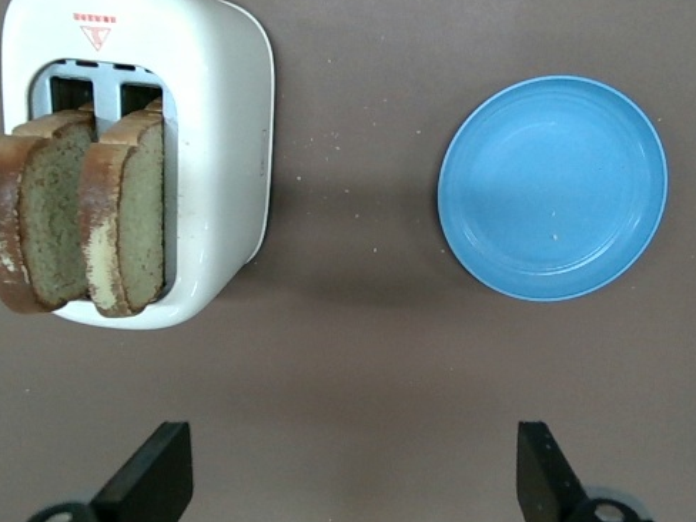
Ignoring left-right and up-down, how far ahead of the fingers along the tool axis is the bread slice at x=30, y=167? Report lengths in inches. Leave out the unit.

4.5

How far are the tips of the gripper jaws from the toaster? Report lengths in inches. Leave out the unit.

10.5

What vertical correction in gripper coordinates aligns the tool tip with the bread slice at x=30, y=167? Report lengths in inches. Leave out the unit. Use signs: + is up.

3.2

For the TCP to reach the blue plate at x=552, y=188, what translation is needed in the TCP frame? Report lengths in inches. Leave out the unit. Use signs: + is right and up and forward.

(6.1, 2.5, 13.3)

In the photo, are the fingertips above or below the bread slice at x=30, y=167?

below

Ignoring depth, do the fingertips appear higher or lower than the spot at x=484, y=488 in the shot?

higher

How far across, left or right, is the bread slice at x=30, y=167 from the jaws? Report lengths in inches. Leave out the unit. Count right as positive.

-6.7

